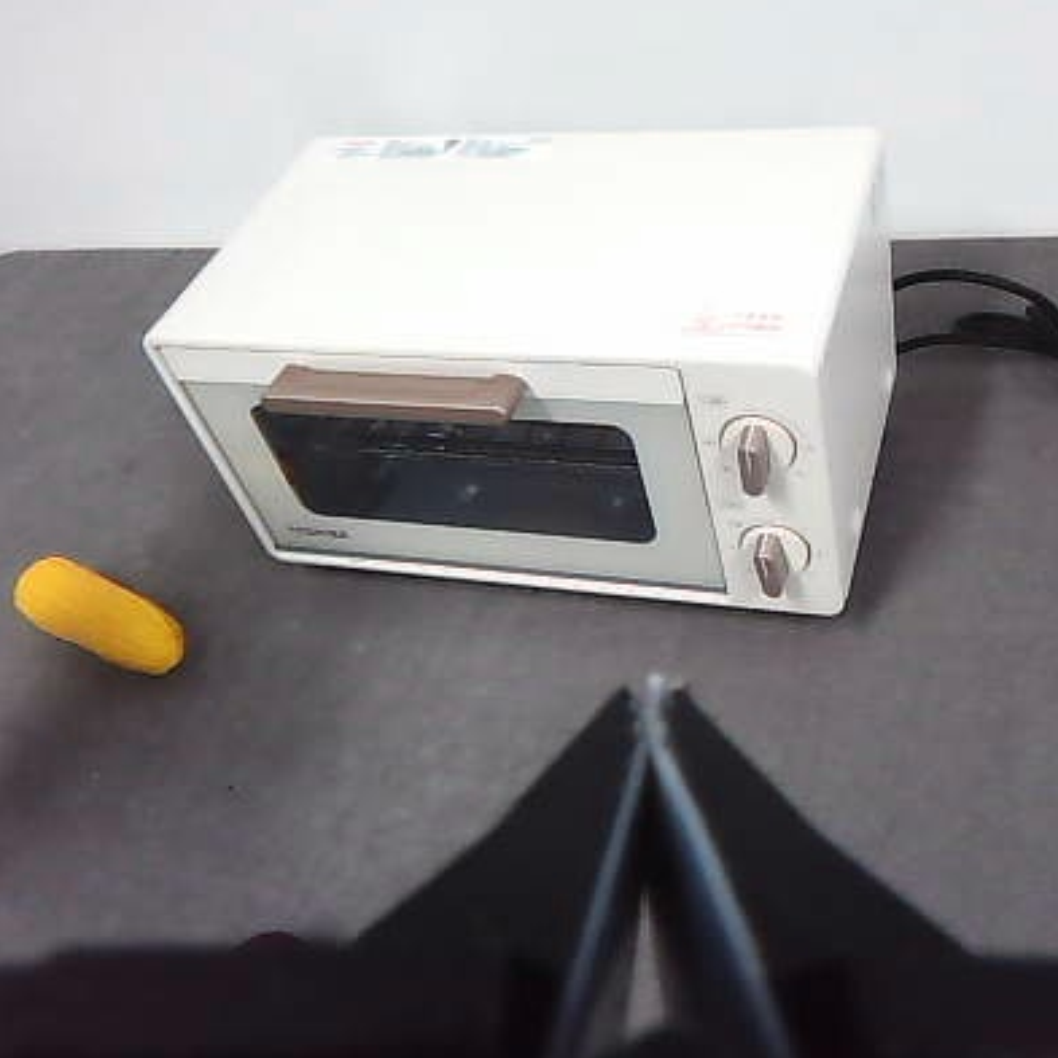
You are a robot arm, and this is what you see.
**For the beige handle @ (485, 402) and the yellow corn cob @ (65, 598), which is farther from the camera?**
The yellow corn cob

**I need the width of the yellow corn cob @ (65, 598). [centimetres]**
4.2 cm

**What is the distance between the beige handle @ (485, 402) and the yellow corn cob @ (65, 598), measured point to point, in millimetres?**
341 mm

